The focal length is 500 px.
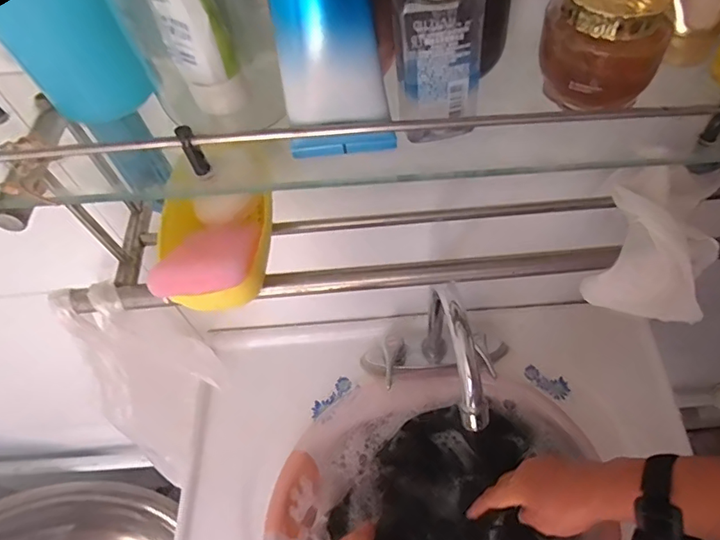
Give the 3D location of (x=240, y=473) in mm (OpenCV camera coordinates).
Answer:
(-132, 237, 611)

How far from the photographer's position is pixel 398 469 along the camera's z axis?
1.871 ft

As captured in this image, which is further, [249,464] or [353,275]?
[249,464]

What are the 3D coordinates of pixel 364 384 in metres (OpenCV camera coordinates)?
(0.011, 0.144, 0.638)

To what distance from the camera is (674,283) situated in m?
0.35

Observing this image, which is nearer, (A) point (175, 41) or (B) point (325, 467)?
(A) point (175, 41)

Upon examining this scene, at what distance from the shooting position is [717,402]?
89.5 cm

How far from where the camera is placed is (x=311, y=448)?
611mm

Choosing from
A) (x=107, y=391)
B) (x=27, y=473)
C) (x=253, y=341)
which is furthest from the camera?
(x=27, y=473)

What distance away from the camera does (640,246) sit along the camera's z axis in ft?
1.17

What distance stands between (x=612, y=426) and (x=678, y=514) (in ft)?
0.75

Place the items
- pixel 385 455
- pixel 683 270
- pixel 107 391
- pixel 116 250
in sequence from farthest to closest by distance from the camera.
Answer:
pixel 385 455, pixel 107 391, pixel 116 250, pixel 683 270

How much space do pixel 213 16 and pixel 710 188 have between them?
1.285 ft

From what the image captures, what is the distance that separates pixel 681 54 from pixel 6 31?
392 millimetres

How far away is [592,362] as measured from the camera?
588 mm

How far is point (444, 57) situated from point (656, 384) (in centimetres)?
49.7

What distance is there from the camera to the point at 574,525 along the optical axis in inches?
16.43

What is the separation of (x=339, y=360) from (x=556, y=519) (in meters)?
0.32

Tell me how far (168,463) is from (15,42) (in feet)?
1.42

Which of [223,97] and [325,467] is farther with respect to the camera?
[325,467]

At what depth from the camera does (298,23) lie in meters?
0.26

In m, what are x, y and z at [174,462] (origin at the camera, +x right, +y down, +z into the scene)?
(-0.193, 0.210, 0.584)

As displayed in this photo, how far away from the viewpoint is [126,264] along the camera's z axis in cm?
41.9
